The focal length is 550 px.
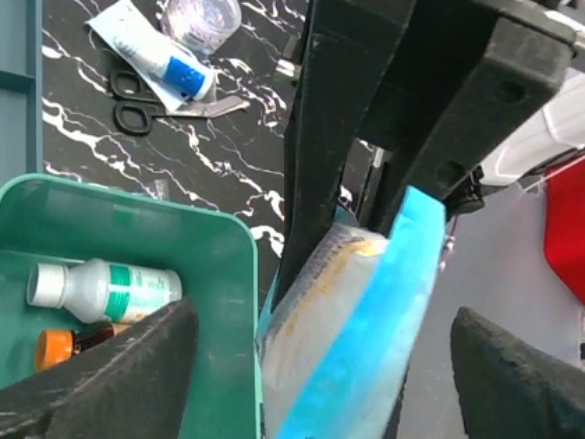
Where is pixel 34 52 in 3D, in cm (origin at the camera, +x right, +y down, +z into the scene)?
(-19.5, -12.6, 43.0)

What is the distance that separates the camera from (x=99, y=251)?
0.396 metres

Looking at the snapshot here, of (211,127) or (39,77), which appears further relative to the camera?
(211,127)

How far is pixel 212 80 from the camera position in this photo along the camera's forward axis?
516 millimetres

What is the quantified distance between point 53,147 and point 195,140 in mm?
129

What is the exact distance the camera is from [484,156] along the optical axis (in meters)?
0.153

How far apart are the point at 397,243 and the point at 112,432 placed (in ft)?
0.203

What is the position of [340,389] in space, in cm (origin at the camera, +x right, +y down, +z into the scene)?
(1.0, 3.4, 10.8)

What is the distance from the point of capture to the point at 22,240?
37.4 cm

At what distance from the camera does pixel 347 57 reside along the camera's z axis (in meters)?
0.140

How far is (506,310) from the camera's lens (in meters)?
0.761

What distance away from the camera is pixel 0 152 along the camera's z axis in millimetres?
410

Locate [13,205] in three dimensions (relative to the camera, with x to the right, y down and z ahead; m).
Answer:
(-0.156, -0.007, 0.316)

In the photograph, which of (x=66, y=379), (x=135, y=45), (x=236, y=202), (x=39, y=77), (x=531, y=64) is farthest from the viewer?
(x=236, y=202)

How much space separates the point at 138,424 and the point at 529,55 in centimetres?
12.1

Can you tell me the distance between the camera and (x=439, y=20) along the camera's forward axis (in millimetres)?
140

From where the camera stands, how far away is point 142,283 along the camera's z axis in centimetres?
39.6

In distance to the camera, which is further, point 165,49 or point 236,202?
point 236,202

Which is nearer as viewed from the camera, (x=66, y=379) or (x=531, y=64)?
(x=66, y=379)

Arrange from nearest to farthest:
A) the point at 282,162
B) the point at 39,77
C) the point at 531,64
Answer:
the point at 531,64 < the point at 39,77 < the point at 282,162

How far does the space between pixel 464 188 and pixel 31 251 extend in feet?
1.300

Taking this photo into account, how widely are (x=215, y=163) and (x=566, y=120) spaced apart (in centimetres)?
32.3

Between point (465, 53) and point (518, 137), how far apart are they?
0.399m
